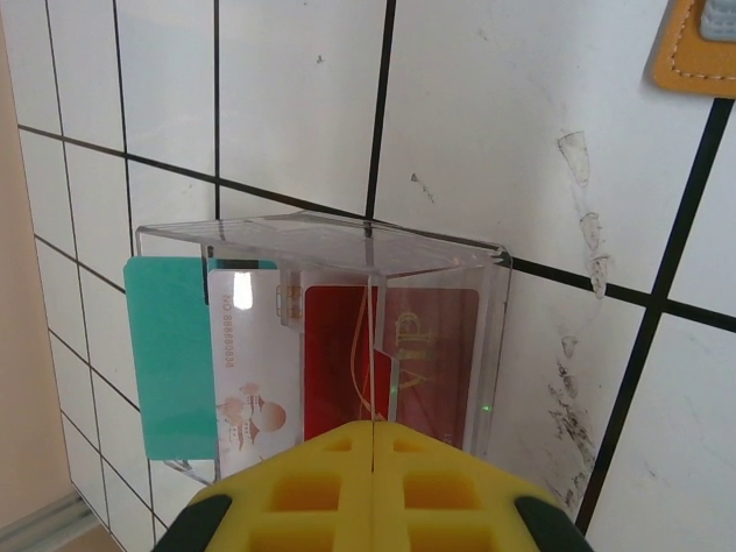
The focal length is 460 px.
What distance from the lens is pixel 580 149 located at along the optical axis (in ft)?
0.417

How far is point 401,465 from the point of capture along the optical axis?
0.073 meters

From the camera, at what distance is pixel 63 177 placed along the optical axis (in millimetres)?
362

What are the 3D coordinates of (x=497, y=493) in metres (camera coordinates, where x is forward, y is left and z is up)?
(0.065, -0.018, -0.031)

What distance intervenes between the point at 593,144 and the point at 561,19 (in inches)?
1.37

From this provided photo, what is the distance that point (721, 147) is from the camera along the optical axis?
0.108 meters

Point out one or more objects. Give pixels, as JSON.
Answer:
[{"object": "clear box", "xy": [494, 345]}]

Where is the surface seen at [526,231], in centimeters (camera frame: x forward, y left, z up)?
(14.1, -4.9, 1.4)

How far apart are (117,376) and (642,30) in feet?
1.338

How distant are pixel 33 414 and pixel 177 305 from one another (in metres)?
0.490

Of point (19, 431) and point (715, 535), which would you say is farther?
point (19, 431)

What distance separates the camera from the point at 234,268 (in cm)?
15.6

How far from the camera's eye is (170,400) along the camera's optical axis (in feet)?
0.579

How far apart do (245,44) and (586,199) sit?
15.9cm

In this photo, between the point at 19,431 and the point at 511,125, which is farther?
the point at 19,431

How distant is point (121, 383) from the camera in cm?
37.3

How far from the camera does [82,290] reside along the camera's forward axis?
0.387 m

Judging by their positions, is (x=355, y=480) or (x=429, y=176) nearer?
(x=355, y=480)
